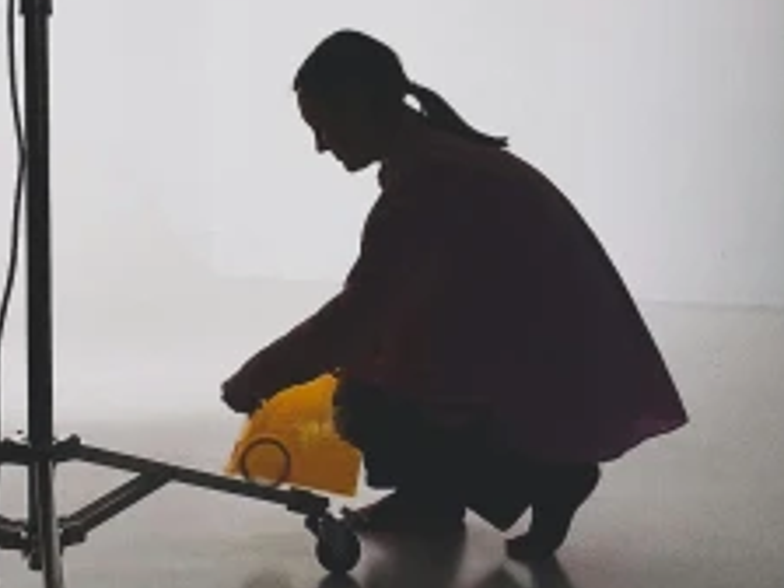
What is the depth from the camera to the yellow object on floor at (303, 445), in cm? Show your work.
Edges: (228, 459), (361, 459)
Actual size across the view ~ 19.9 cm
Size in pixels = 361 - 228 = 133 px
Focal length ~ 1390 px
Depth = focal length * actual size / size in pixels = 1390 * 19.9 / 133 = 208.0 cm
